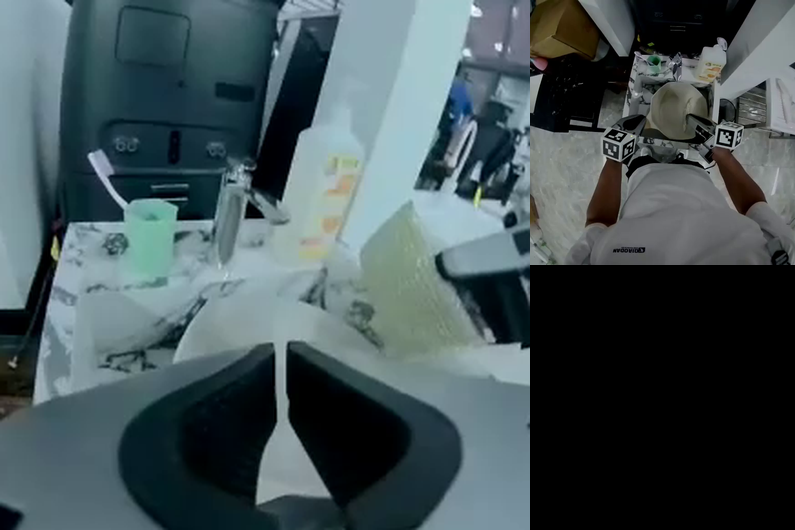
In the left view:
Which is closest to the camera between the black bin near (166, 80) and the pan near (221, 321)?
pan
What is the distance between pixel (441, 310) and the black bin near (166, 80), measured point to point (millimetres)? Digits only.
675
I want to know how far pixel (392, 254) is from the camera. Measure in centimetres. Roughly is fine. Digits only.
22
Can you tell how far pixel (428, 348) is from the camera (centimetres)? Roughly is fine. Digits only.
21
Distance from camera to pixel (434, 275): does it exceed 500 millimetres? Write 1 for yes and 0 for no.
0
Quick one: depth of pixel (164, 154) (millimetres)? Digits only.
636
